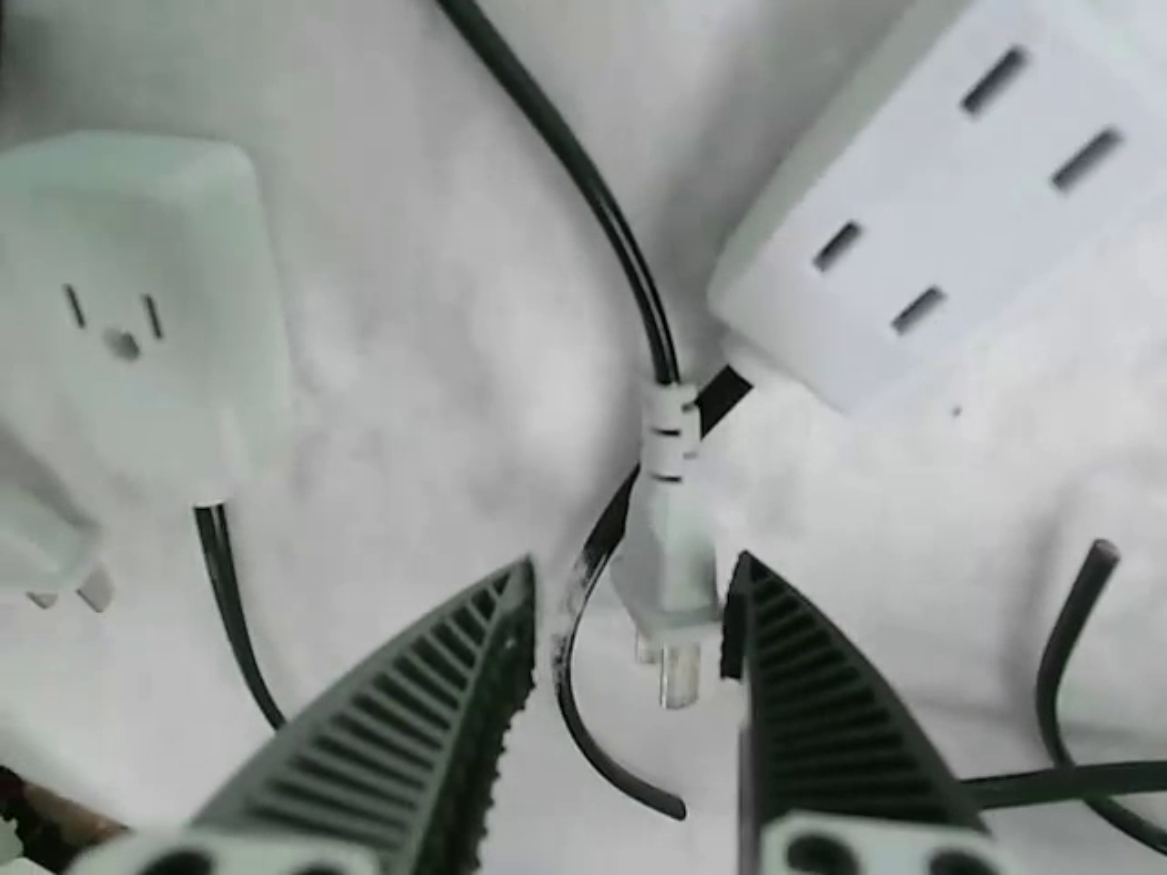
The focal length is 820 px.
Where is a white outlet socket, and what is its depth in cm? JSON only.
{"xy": [950, 203], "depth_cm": 9.8}
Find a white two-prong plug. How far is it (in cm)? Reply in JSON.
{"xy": [668, 558], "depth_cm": 13.2}
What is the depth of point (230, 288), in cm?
13.2
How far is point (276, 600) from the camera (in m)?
0.187
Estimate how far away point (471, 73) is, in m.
0.124
